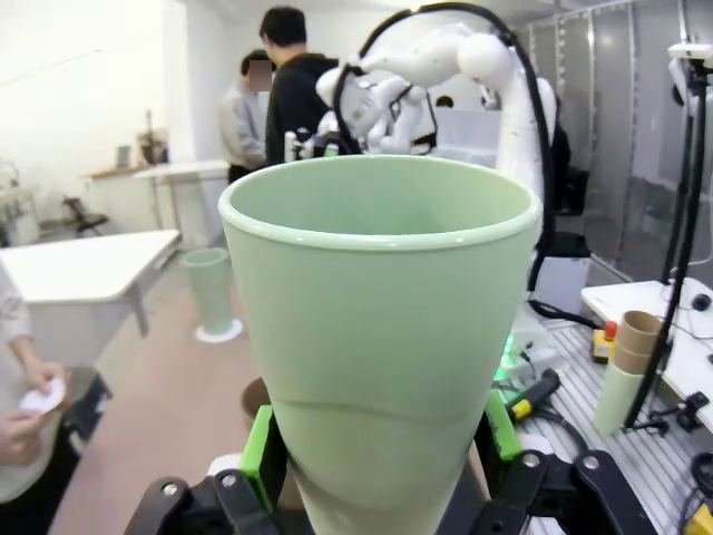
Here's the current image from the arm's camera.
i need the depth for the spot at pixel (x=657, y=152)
234.0 cm
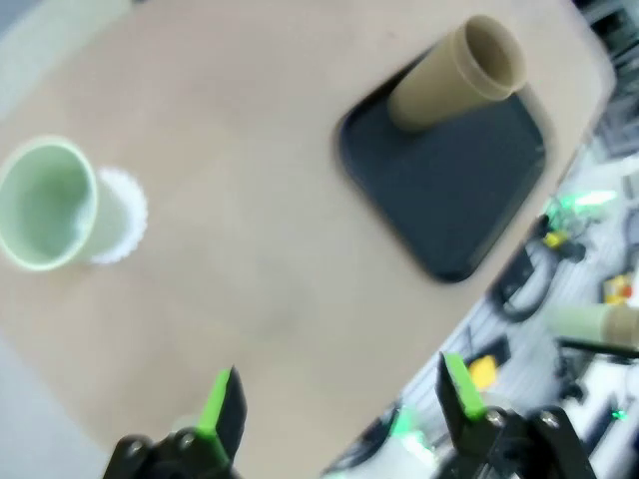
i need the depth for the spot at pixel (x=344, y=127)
40.4 cm
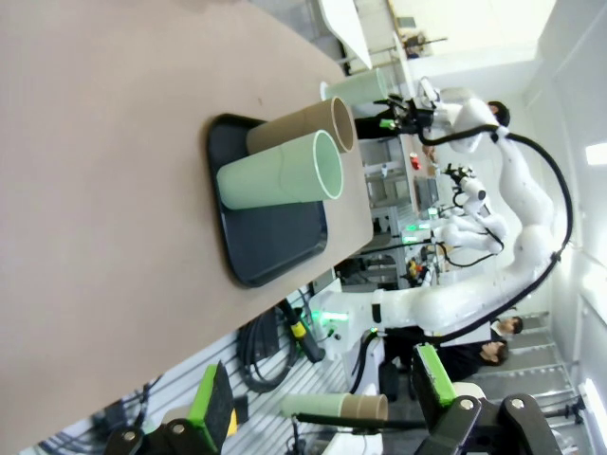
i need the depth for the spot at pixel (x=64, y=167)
26.8 cm
